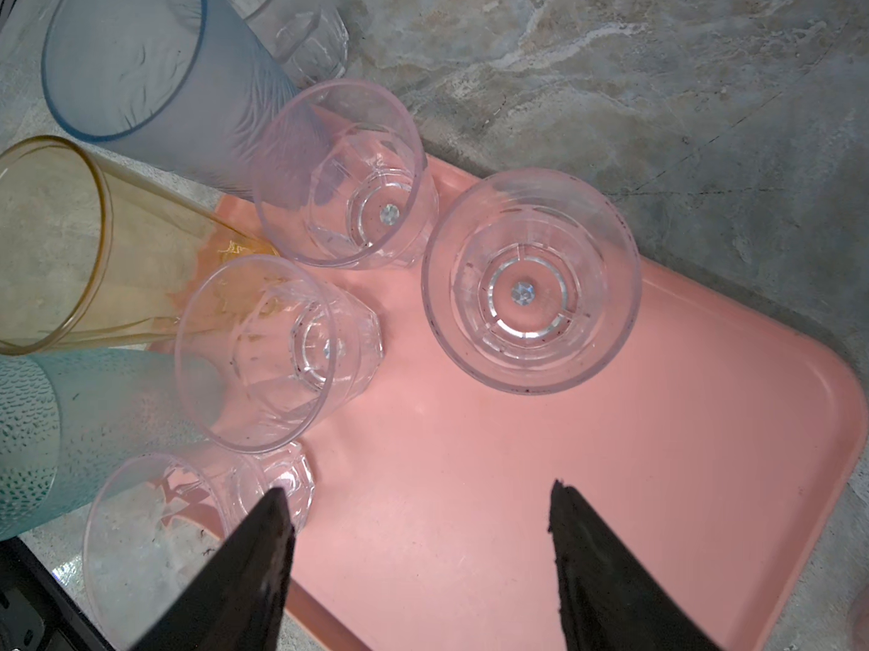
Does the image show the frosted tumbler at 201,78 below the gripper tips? No.
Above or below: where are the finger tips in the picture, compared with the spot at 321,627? In the picture, the finger tips are above the spot at 321,627.
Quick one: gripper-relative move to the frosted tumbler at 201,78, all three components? 87 millimeters to the left, 76 millimeters up and 123 millimeters forward, gripper frame.
